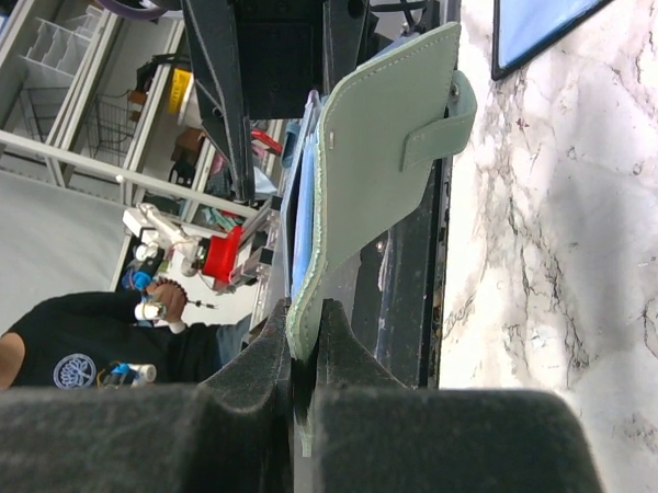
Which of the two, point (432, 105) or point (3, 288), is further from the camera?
Point (3, 288)

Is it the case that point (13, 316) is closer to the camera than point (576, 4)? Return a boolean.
False

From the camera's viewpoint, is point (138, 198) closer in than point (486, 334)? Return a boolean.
False

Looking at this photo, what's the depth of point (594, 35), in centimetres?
26.5 centimeters

